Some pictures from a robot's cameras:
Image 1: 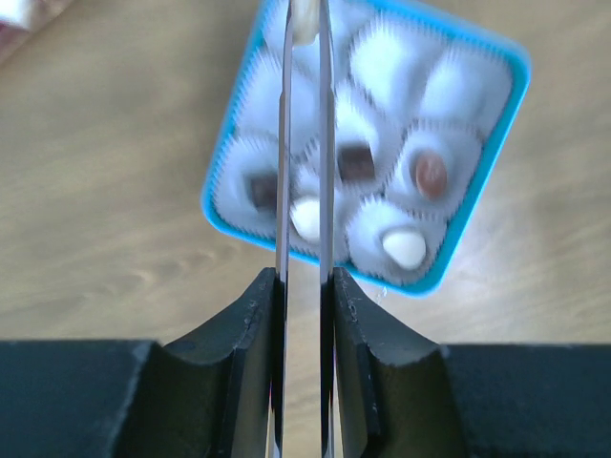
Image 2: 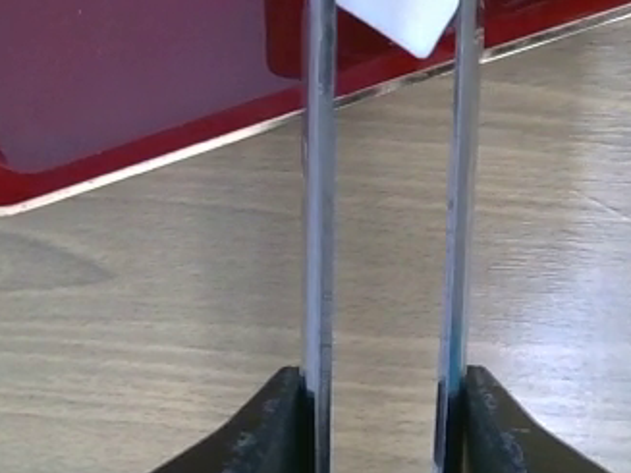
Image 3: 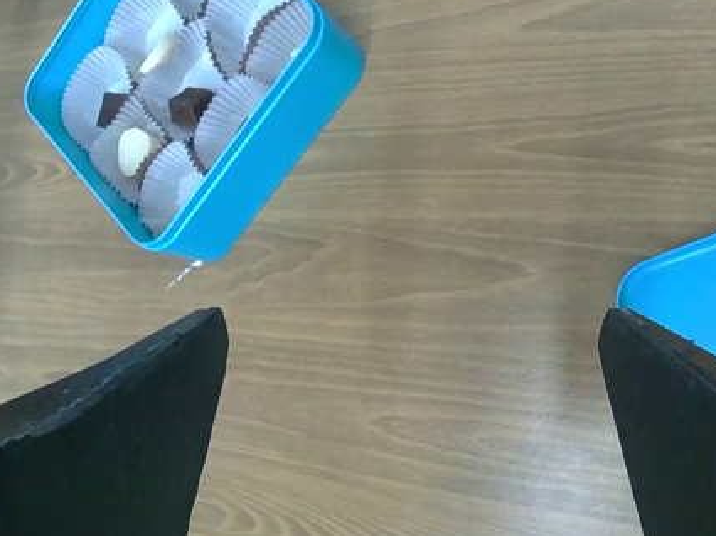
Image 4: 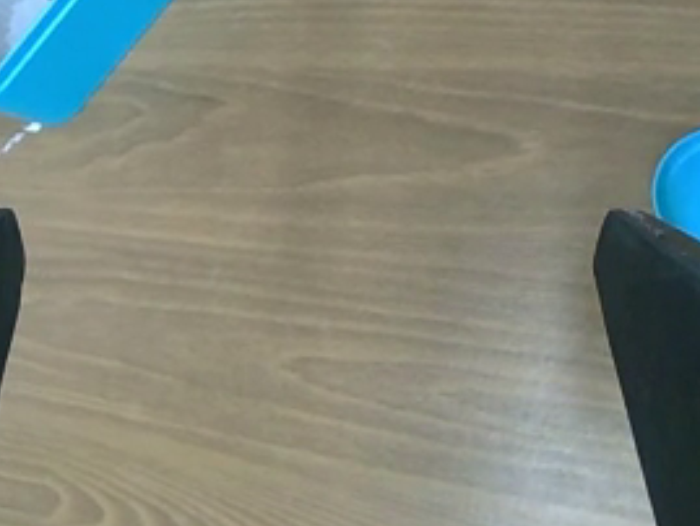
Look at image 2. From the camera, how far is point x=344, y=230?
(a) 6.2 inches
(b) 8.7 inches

b

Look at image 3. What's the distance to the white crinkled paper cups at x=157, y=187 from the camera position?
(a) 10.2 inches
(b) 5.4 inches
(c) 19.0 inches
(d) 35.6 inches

c

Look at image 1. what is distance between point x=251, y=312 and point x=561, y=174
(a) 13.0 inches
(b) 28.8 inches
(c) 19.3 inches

a

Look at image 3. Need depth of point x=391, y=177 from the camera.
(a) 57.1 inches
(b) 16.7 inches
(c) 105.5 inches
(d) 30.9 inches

b

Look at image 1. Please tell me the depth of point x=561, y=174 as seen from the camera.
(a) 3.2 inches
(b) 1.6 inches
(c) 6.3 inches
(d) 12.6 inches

d

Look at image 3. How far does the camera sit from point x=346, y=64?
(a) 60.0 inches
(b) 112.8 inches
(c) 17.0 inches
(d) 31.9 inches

c

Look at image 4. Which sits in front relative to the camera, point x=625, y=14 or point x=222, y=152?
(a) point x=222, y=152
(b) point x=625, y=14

b

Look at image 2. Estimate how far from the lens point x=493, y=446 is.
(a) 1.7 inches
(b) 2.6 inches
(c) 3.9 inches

c

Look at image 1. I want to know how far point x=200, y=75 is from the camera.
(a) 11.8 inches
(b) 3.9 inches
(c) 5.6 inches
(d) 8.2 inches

a

